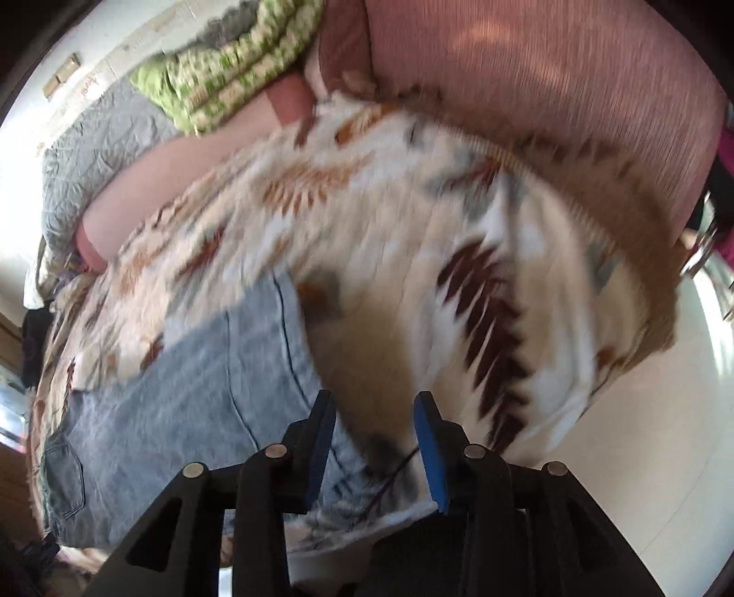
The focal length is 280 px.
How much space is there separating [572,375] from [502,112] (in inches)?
14.14

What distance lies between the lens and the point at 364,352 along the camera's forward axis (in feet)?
0.641

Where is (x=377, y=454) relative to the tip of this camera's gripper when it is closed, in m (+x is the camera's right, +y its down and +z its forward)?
(0.003, 0.047, 0.038)

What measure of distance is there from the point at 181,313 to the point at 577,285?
16.05 inches

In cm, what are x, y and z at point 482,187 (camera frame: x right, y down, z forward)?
(11.2, -13.7, 24.4)

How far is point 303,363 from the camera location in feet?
0.554

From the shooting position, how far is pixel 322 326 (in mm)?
214

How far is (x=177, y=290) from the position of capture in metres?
0.314

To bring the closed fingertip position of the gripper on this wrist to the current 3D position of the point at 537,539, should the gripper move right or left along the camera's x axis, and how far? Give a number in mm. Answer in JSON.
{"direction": "right", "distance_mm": 42}

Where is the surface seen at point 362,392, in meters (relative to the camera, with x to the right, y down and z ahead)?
(-0.006, 0.046, 0.184)

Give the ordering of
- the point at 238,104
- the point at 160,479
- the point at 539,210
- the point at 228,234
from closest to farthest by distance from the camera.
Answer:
the point at 160,479, the point at 539,210, the point at 228,234, the point at 238,104

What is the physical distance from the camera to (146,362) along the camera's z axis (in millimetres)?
270

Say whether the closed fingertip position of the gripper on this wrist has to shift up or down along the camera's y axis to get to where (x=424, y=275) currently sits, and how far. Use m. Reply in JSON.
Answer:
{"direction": "up", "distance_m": 0.074}

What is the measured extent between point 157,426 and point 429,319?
245mm

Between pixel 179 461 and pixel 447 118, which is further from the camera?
pixel 447 118

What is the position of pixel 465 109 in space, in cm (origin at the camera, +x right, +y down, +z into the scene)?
(14.6, -33.2, 32.5)

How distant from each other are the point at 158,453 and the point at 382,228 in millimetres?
286

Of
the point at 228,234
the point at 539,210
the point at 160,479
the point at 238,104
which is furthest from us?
the point at 238,104

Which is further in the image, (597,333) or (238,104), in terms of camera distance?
(238,104)

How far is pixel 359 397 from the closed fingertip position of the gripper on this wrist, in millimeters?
56

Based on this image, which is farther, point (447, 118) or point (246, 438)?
point (447, 118)

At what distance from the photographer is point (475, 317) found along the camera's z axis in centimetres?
18.6

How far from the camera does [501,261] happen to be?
19.8cm

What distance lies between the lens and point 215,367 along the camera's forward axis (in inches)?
7.52

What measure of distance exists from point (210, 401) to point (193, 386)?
2.7cm

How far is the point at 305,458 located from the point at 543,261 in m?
0.214

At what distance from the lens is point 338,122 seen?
432mm
